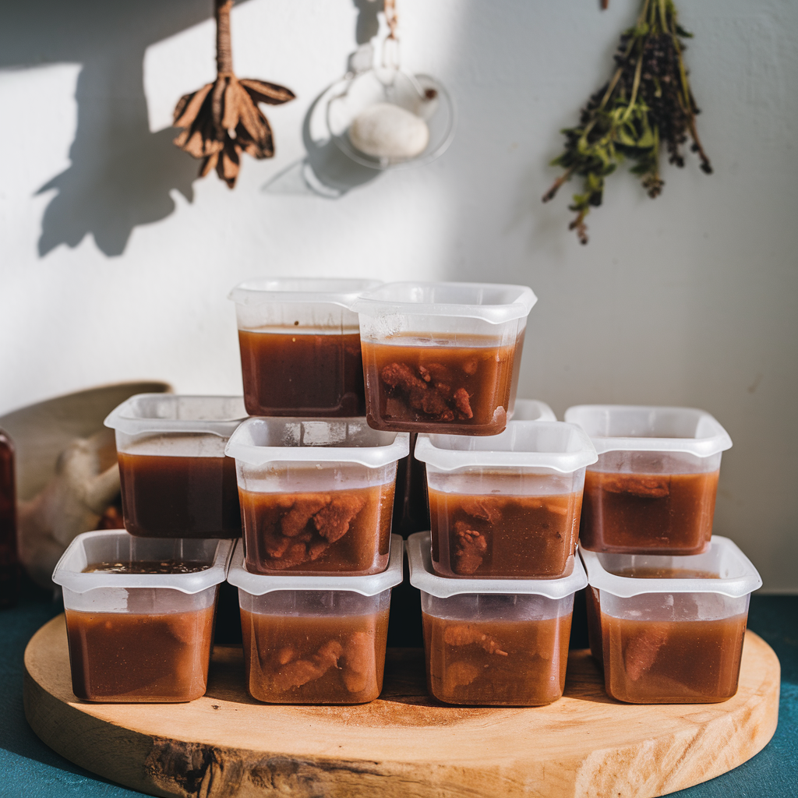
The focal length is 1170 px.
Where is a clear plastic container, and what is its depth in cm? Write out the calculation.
Position in the image: (443, 354)
Edge pixels: (365, 373), (523, 333)
Span in the image = sqrt((523 - 365)^2 + (373 - 333)^2) = 163 px
Real span: about 9.6 cm
Distance = focal length * real span / span in the image = 1170 * 9.6 / 163 = 68.9 cm
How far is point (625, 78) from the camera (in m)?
0.84
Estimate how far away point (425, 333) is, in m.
0.69
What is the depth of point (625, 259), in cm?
87.7
